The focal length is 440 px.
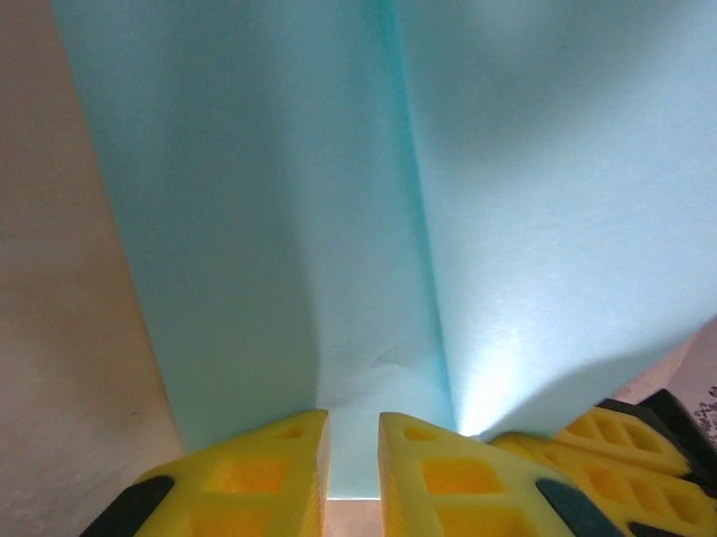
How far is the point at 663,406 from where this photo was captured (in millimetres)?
168

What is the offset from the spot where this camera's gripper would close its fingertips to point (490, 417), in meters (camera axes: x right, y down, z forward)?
(0.037, 0.006, 0.026)

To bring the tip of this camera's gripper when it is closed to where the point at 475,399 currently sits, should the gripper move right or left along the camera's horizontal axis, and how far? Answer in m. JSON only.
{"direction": "right", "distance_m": 0.031}

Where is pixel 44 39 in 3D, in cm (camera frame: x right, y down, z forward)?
(-2.9, -2.2, 4.1)

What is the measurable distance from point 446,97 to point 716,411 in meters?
0.701

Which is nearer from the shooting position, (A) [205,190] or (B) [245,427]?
(A) [205,190]

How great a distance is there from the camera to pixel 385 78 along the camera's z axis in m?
0.060

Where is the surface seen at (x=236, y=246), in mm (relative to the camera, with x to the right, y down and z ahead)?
(-16, -4, 62)

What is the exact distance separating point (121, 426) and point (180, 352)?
0.014 m

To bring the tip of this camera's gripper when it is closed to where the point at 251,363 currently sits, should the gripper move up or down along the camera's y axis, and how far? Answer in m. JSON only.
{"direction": "up", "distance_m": 0.019}

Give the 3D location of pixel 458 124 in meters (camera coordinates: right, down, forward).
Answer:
(0.017, -0.023, 0.068)

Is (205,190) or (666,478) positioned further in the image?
(666,478)

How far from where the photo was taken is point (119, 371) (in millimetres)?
60

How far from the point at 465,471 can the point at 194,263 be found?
0.053 m

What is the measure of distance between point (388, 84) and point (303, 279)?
0.103 ft

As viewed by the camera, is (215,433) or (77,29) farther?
(215,433)

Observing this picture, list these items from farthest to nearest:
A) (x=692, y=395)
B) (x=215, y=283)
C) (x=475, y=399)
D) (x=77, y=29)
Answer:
1. (x=692, y=395)
2. (x=475, y=399)
3. (x=215, y=283)
4. (x=77, y=29)

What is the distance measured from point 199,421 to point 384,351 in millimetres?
37

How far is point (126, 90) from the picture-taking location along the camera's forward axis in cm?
4.6

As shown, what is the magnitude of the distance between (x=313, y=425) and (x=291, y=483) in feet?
0.062

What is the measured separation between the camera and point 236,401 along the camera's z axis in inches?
2.99

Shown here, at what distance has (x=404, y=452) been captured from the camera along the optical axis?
7.1cm

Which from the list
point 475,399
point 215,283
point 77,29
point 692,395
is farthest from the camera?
point 692,395

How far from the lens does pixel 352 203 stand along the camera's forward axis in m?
0.068

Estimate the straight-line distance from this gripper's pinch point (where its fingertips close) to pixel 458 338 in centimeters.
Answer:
3.0

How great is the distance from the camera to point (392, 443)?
0.245 feet

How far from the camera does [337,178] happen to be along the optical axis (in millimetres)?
64
